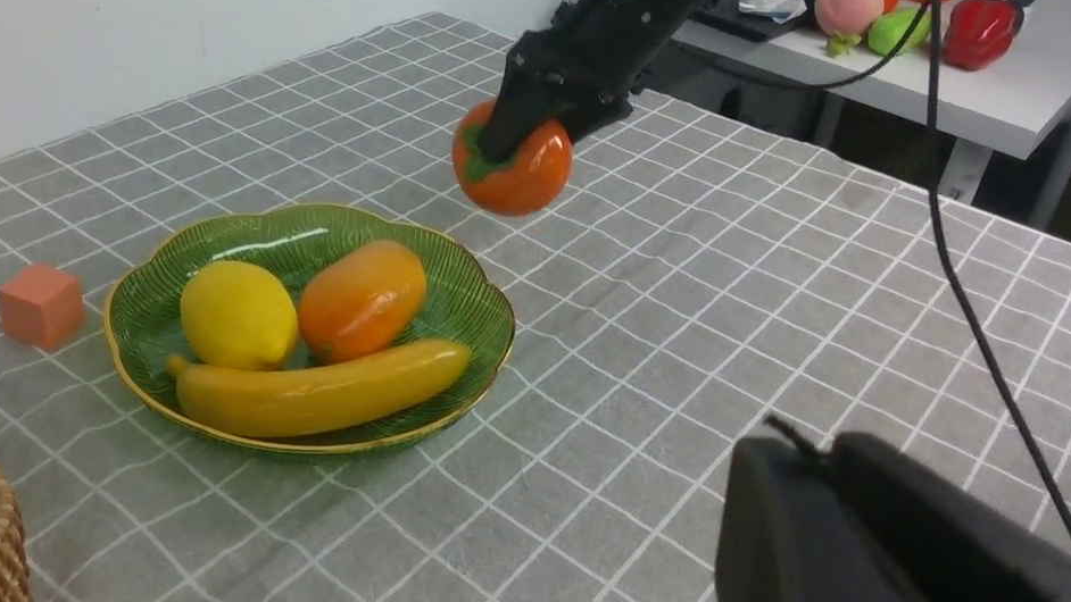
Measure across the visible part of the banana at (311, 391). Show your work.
Physical size ≈ 16.2 cm
Edge pixels: (178, 399), (453, 383)
Size in pixels = √((453 − 178)² + (399 − 383)²) = 275 px
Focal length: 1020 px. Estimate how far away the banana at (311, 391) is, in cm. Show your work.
Depth = focal length × physical size / size in pixels = 1020 × 16.2 / 275 = 60.1 cm
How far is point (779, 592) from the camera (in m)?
0.092
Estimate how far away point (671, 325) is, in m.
0.739
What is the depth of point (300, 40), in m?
1.081
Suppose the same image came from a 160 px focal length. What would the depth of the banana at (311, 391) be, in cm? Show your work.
Depth = focal length × physical size / size in pixels = 160 × 16.2 / 275 = 9.4 cm
